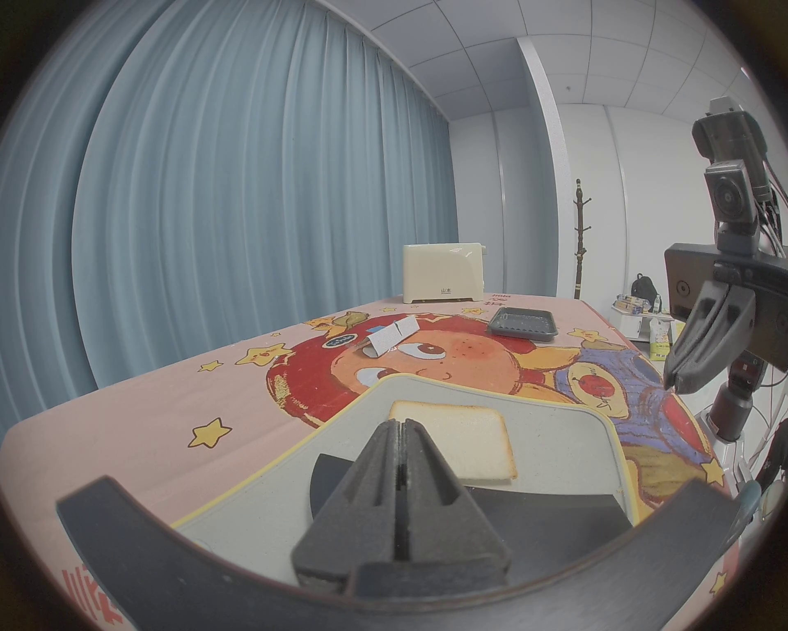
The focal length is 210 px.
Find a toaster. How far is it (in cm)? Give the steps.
Location: (436, 270)
Opposite edges: (403, 274), (482, 271)
Apparent size = √((482 - 403)² + (274 - 271)²) = 79 px
True size ≈ 21.7 cm
Distance = focal length × true size / apparent size = 210 × 21.7 / 79 = 57.7 cm
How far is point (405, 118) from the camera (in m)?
1.484
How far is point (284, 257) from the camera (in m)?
0.859
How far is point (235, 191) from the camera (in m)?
0.640
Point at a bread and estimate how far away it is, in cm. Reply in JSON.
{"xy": [469, 434], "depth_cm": 11.4}
